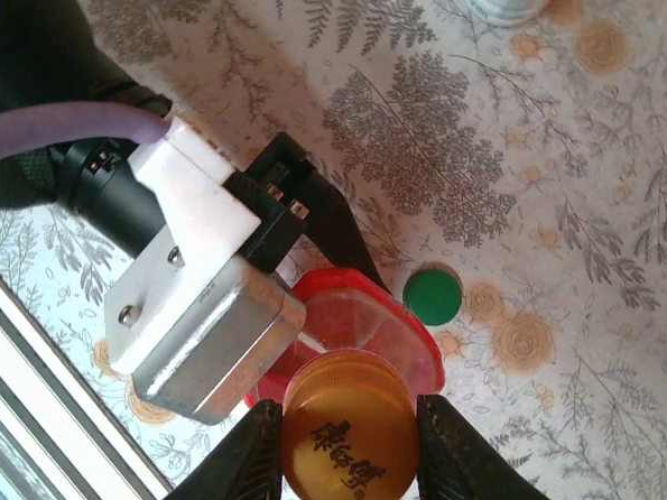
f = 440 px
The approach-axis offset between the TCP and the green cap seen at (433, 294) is 195 mm.
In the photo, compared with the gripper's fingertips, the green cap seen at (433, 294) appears higher.
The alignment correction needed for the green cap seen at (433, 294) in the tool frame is 62 mm to the right and 79 mm down.
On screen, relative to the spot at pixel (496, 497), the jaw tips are higher.
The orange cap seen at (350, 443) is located 7 mm from the end effector's fingertips.
